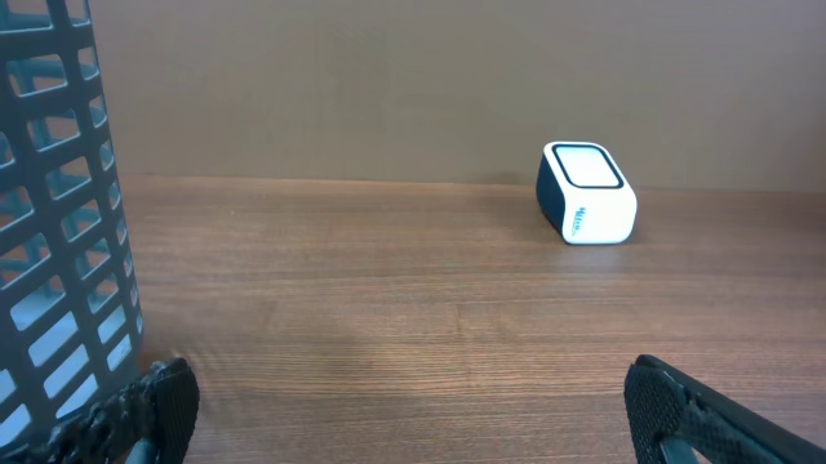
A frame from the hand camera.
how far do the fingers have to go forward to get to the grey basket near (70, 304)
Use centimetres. 9.5 centimetres
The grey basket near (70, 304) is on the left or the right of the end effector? left
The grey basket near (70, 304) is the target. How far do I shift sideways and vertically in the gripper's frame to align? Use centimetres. left: 16.8 centimetres, down: 4.9 centimetres
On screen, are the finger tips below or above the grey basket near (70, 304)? below
